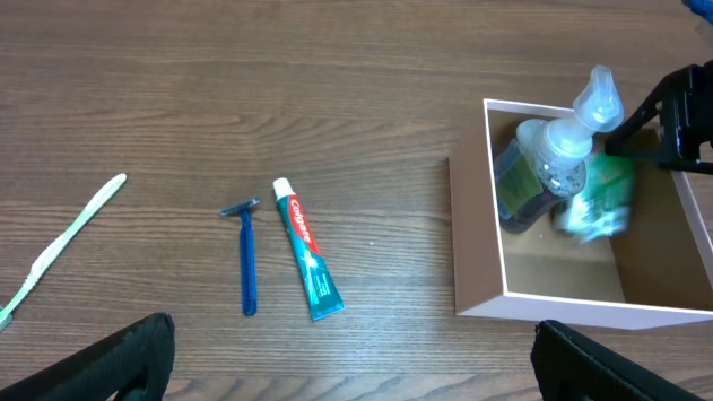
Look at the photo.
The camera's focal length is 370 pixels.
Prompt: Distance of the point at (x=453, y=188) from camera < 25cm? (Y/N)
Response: N.

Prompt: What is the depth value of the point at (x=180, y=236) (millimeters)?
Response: Roughly 364mm.

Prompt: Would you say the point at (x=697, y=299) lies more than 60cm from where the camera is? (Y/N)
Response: N.

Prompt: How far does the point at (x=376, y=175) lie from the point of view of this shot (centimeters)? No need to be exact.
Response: Roughly 42cm.

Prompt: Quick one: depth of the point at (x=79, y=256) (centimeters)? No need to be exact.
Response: Roughly 35cm.

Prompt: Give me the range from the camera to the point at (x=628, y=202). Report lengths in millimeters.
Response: Roughly 378mm.

